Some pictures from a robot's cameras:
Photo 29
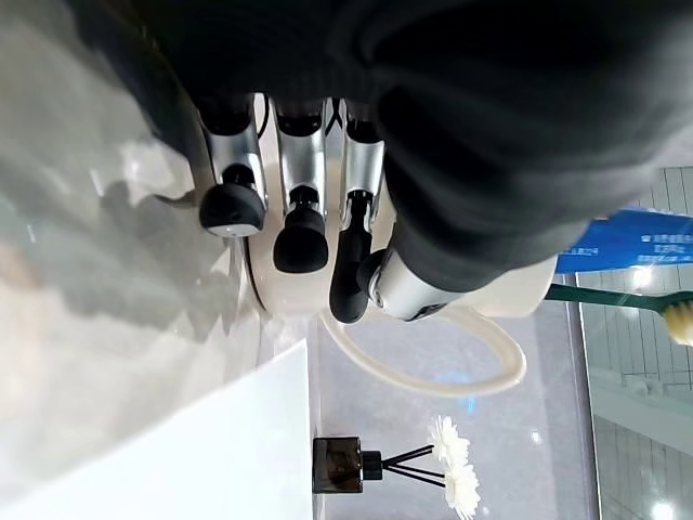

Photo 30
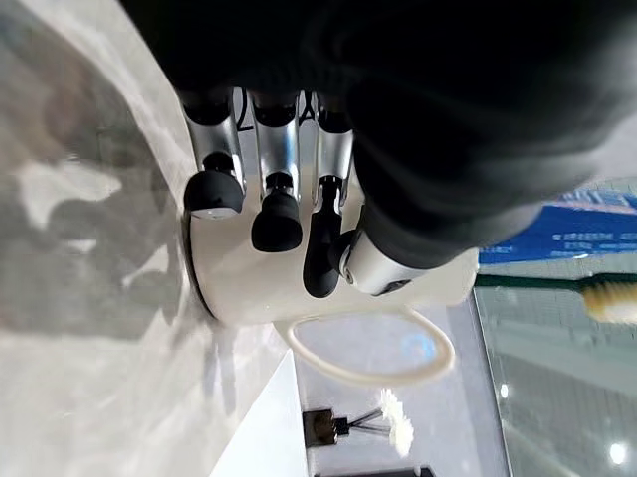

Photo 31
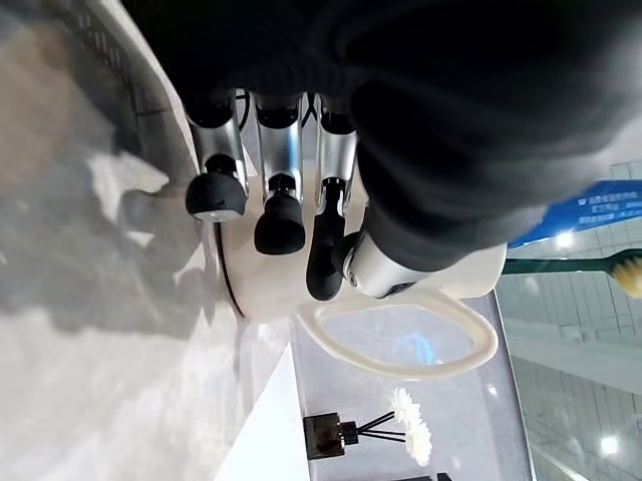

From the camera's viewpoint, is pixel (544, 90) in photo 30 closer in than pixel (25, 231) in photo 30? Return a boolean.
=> True
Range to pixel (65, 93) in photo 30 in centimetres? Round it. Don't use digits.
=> Eight centimetres.
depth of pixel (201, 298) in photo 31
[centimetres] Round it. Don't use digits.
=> Twelve centimetres.
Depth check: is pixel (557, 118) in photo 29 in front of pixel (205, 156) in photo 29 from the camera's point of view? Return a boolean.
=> True
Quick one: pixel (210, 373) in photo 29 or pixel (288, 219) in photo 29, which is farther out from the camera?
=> Pixel (288, 219) in photo 29.
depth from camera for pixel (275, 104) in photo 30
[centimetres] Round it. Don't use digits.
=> Eleven centimetres.
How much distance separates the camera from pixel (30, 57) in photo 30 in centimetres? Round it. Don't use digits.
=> Seven centimetres.
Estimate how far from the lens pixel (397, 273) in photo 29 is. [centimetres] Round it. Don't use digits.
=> Ten centimetres.
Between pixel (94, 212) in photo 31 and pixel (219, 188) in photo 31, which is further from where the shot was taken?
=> Pixel (219, 188) in photo 31.
